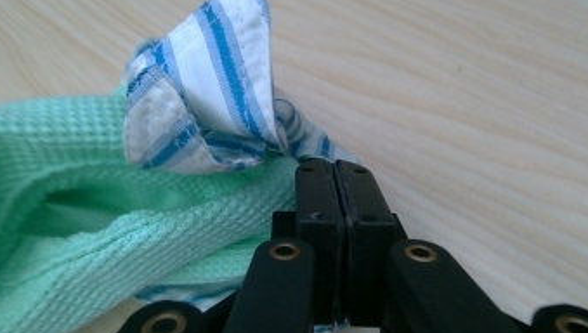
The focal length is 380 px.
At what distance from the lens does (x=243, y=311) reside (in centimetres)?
5.5

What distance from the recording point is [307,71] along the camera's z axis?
0.181 m

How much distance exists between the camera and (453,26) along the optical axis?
0.193 m

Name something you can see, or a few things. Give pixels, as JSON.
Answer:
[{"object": "blue-striped cloth", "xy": [212, 85]}]

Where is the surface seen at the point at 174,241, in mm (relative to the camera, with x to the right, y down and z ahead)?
(-30, 19, 96)

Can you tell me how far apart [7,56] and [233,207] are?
176 millimetres

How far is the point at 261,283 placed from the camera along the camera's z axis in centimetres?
6.1

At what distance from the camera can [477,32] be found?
7.51 inches

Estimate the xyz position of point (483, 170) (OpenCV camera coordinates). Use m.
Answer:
(0.076, 0.002, 0.151)

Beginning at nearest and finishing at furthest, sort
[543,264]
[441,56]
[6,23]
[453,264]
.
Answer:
[453,264], [543,264], [441,56], [6,23]

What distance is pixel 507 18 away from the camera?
0.195 meters

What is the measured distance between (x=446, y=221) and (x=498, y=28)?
0.115m

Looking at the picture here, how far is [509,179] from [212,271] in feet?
0.391

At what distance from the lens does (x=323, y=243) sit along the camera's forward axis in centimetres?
7.4

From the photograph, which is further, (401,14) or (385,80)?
(401,14)

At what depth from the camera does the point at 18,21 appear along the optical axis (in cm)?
20.6

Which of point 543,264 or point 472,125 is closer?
point 543,264
